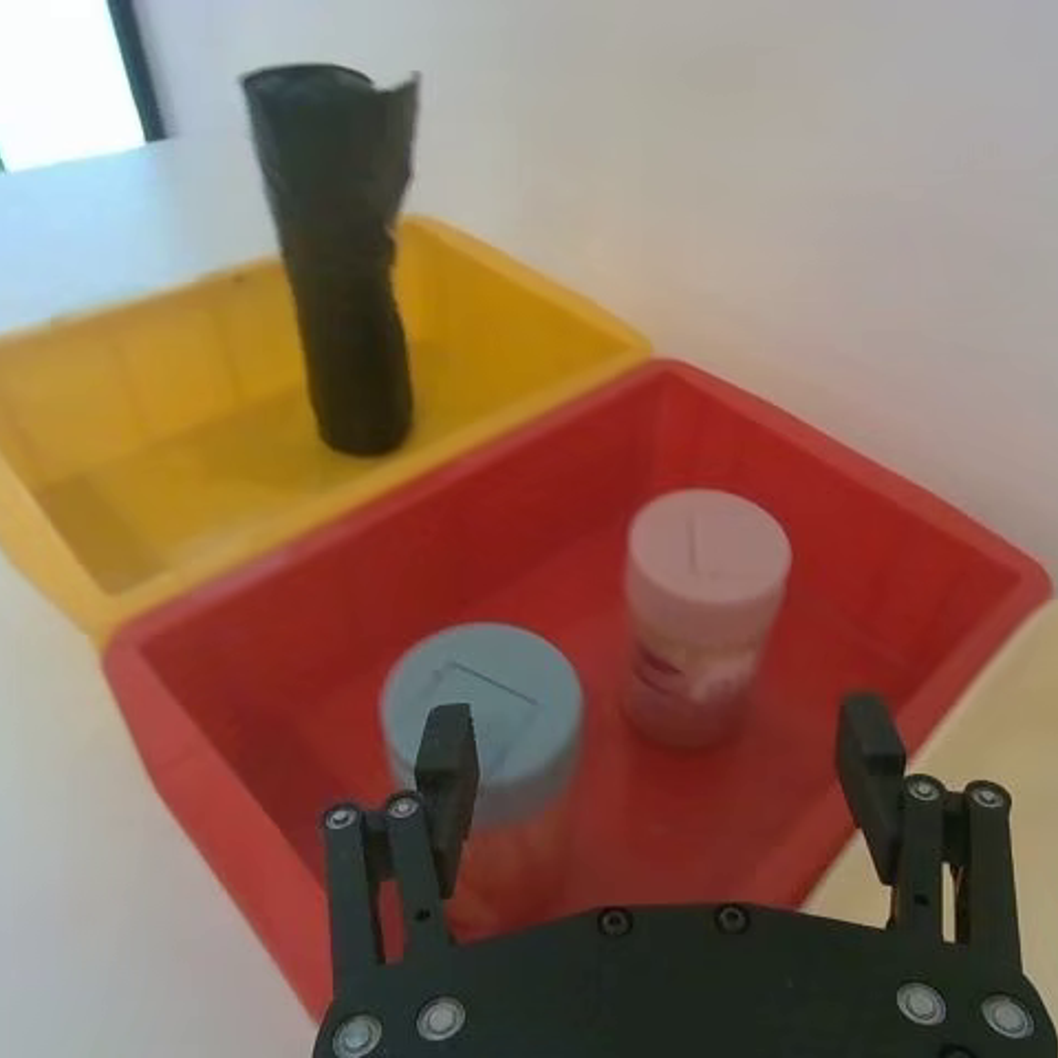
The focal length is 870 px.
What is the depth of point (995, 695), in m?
0.263
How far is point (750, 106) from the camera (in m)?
0.380
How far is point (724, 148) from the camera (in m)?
0.399
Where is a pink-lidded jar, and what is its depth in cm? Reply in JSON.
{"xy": [710, 556], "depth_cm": 26.6}
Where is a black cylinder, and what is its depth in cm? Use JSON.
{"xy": [333, 137], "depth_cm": 31.3}
